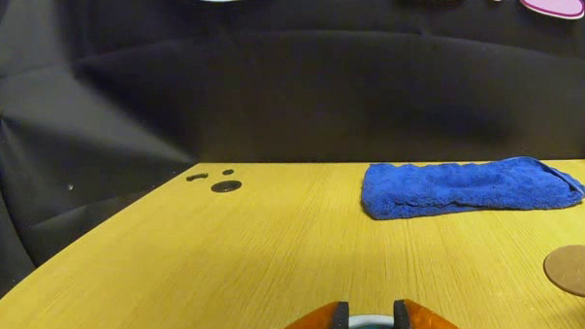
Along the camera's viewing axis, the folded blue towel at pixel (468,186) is 384 millimeters out.
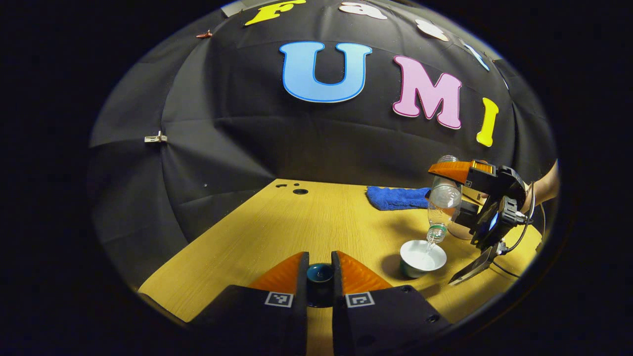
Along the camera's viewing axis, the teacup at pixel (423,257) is 187 millimeters out.
